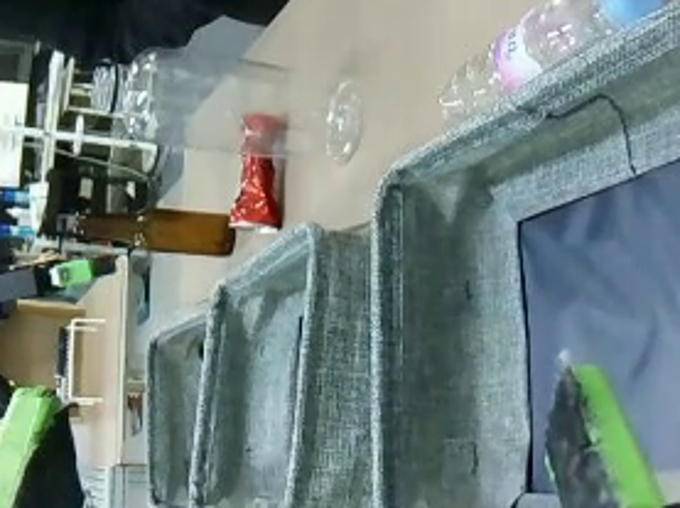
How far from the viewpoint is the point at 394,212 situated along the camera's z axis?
523mm

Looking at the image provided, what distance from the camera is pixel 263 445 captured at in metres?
0.829

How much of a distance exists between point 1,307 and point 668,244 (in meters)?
0.670

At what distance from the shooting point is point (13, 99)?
4.544 meters

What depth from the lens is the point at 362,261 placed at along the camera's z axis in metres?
0.603

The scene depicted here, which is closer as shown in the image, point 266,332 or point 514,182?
point 514,182

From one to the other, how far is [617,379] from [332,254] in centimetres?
22.4

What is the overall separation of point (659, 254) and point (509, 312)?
0.405 feet

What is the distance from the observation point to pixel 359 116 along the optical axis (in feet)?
2.529

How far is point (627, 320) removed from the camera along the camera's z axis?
439 mm

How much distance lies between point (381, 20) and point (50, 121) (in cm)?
410.8

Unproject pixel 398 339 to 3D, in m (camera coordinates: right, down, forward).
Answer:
(0.034, 0.050, 0.518)

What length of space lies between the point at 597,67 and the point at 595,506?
0.937 feet

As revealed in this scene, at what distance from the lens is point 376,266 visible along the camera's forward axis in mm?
520

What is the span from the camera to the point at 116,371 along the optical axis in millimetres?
2292

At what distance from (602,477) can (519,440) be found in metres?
0.405

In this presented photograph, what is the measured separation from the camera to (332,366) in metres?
0.574

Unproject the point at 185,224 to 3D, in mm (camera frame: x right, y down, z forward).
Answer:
(-187, -35, 1071)

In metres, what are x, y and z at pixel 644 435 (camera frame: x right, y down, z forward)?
(0.151, 0.092, 0.420)
